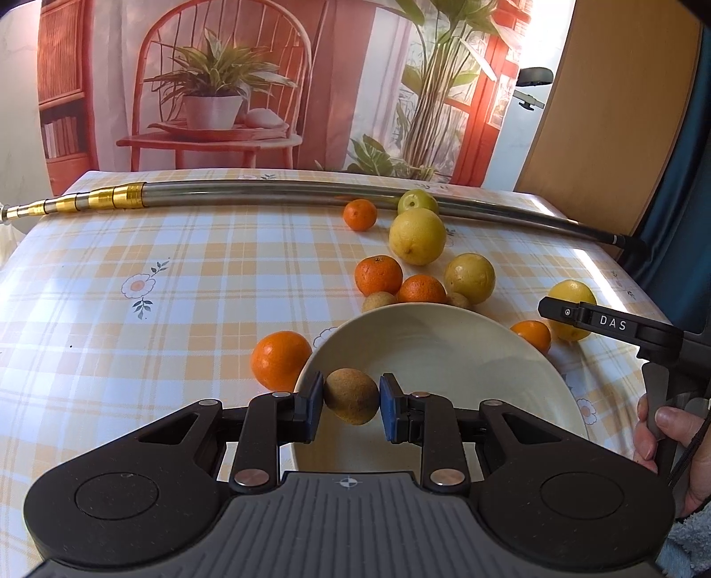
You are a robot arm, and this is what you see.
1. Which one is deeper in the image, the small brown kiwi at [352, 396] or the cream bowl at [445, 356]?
The cream bowl is farther.
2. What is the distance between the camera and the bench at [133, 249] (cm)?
Somewhere near 27.0 centimetres.
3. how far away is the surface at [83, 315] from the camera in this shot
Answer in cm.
Approximately 20.4 centimetres.
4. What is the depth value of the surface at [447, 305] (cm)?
About 24.1 centimetres.
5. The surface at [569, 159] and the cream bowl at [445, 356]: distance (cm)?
I get 64.9 centimetres.
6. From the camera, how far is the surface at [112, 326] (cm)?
The depth is 20.4 centimetres.
